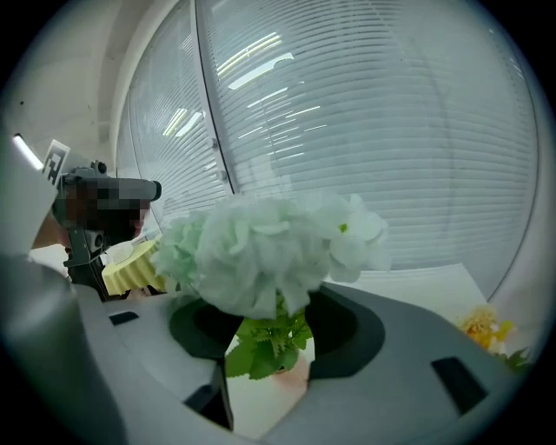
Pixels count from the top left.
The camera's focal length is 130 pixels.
the spot at (237,162) z-depth: 37.9 cm
front-most of the spot at (348,168), the spot at (279,182): the spot at (348,168)
depth of the spot at (234,118): 32.0 cm
camera depth of the spot at (158,227): 101.2 cm
